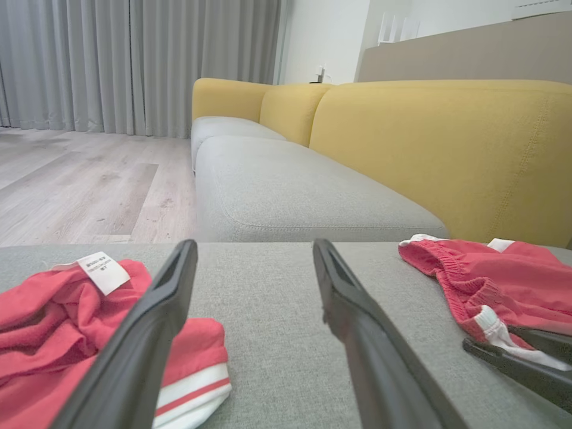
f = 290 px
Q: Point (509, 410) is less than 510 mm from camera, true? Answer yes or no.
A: yes
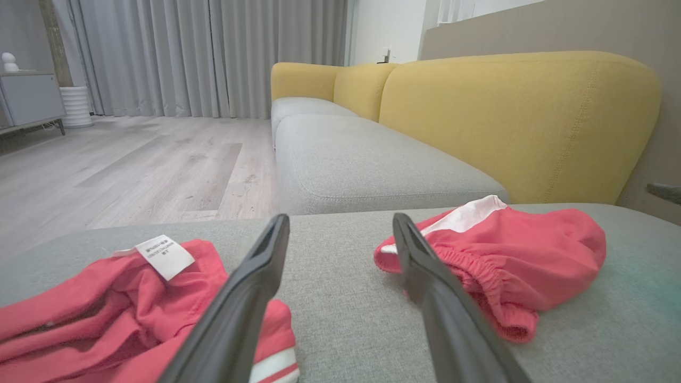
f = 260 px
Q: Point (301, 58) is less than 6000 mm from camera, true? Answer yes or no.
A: yes
